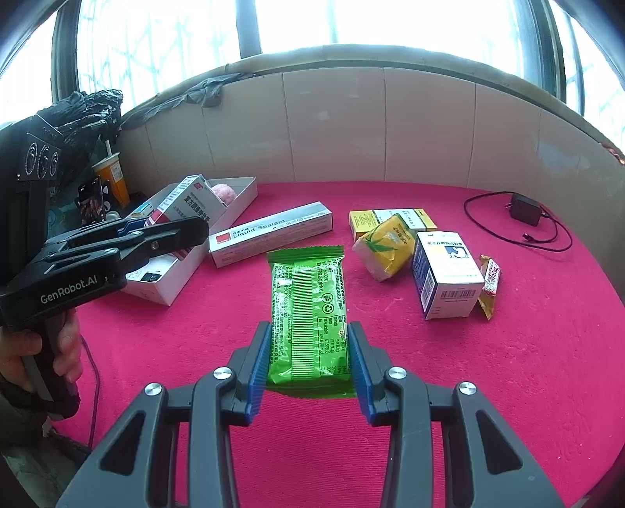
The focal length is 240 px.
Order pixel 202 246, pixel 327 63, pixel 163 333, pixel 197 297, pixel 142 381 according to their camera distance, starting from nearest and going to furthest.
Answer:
pixel 142 381, pixel 163 333, pixel 197 297, pixel 202 246, pixel 327 63

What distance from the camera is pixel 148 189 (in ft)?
1.923

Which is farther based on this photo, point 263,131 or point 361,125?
point 263,131

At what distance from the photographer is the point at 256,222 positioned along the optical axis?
1.094 feet

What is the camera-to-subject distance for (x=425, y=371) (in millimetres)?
173

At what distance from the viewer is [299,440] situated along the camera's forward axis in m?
0.144

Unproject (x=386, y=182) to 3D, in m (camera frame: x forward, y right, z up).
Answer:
(0.477, 0.166, 0.179)

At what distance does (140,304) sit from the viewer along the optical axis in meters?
0.265

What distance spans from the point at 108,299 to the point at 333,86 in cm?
54.6

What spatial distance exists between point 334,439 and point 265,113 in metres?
0.539

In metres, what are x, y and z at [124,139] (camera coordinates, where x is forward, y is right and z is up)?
(0.478, -0.547, 0.373)

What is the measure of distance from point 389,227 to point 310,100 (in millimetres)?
327

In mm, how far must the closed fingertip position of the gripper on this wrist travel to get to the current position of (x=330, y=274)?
35

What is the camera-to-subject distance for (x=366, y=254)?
25.3cm

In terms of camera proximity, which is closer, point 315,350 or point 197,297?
point 315,350

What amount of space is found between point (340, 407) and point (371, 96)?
0.493 meters

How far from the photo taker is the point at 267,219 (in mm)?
337

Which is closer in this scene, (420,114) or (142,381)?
(142,381)

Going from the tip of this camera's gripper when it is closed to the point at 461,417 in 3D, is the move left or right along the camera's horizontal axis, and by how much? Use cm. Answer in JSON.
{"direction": "right", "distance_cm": 4.5}

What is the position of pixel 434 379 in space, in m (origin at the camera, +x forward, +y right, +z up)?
(0.166, 0.105, -0.095)

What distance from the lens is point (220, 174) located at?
1.744ft

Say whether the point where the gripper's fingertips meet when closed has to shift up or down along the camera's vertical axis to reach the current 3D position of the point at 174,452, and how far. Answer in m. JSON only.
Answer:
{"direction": "down", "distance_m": 0.025}

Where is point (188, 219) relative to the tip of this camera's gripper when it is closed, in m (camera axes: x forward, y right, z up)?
(0.005, -0.076, 0.065)

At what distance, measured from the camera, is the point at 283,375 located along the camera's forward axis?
10.5 centimetres

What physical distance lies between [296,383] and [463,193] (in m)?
0.506

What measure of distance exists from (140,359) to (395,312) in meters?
0.278

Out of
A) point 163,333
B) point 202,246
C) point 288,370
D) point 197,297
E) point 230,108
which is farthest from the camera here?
point 230,108
